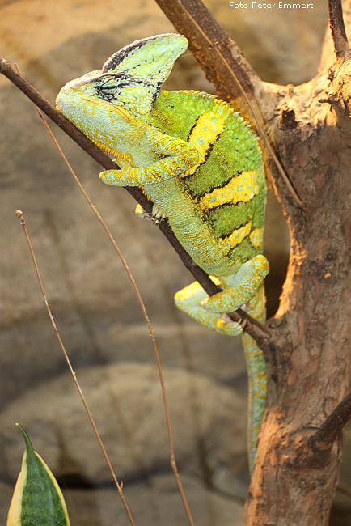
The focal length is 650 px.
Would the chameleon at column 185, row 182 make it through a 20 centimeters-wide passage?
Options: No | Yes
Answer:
Yes
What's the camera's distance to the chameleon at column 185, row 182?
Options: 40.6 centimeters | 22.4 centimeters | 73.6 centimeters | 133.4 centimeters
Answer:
40.6 centimeters
